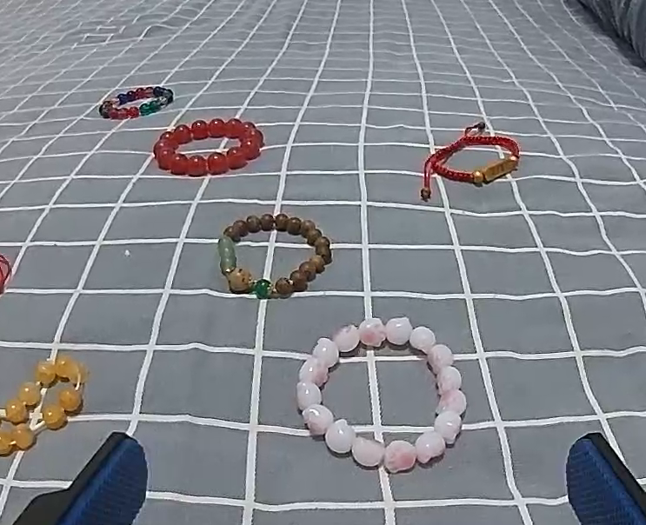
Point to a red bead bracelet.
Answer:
(209, 146)

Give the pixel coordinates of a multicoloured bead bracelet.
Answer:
[136,103]

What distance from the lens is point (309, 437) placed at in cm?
20.0

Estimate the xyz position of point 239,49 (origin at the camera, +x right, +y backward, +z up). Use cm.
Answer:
(-9.9, -58.1, 24.6)

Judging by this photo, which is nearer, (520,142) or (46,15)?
(520,142)

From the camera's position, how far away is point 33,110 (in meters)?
0.457

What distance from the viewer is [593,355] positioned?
0.746ft

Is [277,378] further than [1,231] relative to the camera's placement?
No

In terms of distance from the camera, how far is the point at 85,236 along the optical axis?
29.1cm

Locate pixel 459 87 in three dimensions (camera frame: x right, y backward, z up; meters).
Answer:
(0.128, -0.481, 0.169)

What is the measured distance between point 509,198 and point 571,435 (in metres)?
0.171

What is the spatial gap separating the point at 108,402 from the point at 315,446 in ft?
0.295

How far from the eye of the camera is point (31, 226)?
30.1 cm

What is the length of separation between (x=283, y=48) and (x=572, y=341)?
0.484 metres

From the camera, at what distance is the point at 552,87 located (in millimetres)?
495

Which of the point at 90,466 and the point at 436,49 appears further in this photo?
the point at 436,49

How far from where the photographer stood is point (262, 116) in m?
0.414

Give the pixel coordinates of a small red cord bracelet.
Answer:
(475, 163)

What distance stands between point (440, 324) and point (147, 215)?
0.180 meters

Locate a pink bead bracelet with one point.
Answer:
[381, 391]

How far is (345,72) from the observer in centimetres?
51.0

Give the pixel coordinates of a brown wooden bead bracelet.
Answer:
(275, 255)
